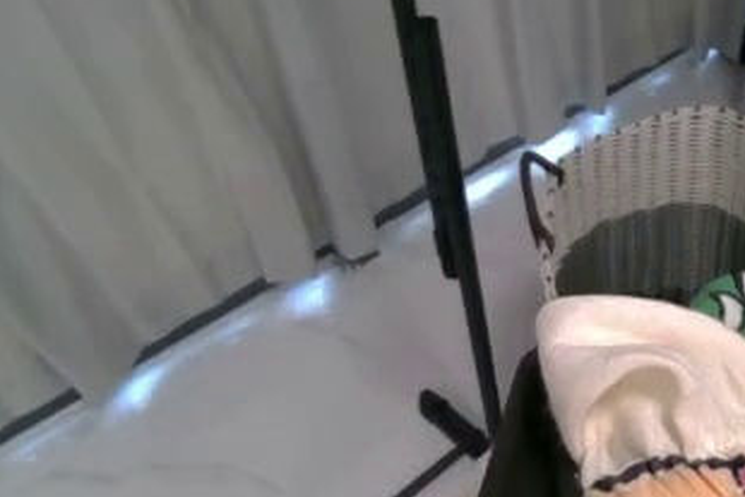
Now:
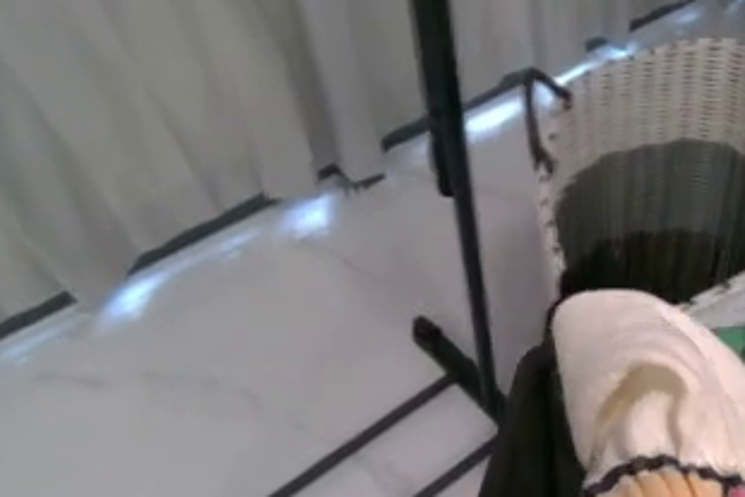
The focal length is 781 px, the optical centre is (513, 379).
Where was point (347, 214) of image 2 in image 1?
[345, 292]
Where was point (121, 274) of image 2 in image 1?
[126, 367]
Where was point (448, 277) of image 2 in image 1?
[452, 349]
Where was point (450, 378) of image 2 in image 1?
[460, 449]
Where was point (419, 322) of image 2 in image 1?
[425, 395]
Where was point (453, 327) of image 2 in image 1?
[460, 399]
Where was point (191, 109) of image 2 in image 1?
[188, 201]
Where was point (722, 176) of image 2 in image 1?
[712, 236]
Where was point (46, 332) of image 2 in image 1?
[53, 430]
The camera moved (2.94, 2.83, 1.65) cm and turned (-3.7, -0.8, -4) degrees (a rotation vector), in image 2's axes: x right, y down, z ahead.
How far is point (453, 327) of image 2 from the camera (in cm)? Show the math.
In image 1: (460, 399)
Lens distortion: small
With the camera's turn undone = (460, 399) rotated by (3.7, 0.8, 4) degrees = (471, 345)
Disparity in x = 471 − 453 = 18 px
Pixels from centre = 471 − 513 = -42 px
Depth = (focal length × move right − pixels from centre × move ahead) / disparity = (781 × 2.94 − (-42) × 1.65) / 18 = (2296.14 − (-69.3)) / 18 = 2365.44 / 18 = 131.4 cm
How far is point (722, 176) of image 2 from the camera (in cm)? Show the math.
In image 1: (712, 236)
Lens distortion: small
With the camera's turn undone = (712, 236) rotated by (3.7, 0.8, 4) degrees = (738, 198)
Disparity in y = 198 − 176 = 22 px
Pixels from centre = 198 − 379 = -181 px
Depth = (focal length × move down − pixels from centre × move ahead) / disparity = (781 × 2.83 − (-181) × 1.65) / 22 = (2210.23 − (-298.65)) / 22 = 2508.88 / 22 = 114.0 cm
